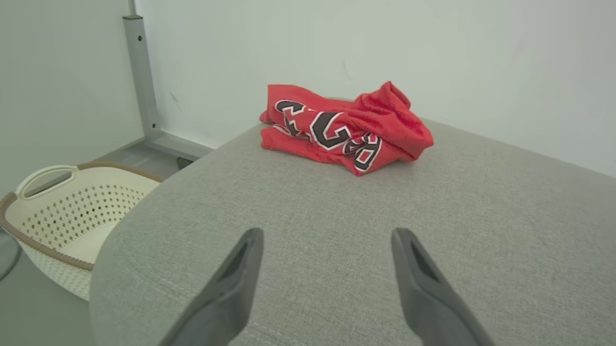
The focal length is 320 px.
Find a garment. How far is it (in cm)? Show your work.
Pixel: (343, 128)
Endpoints: (261, 131), (427, 126)
Size in the image = √((427 - 261)² + (131 - 126)²) = 166 px
Physical size ≈ 18.0 cm
Depth = focal length · physical size / size in the image = 320 · 18.0 / 166 = 34.7 cm
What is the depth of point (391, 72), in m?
0.635
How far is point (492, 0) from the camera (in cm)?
52.7
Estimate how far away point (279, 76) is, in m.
0.720
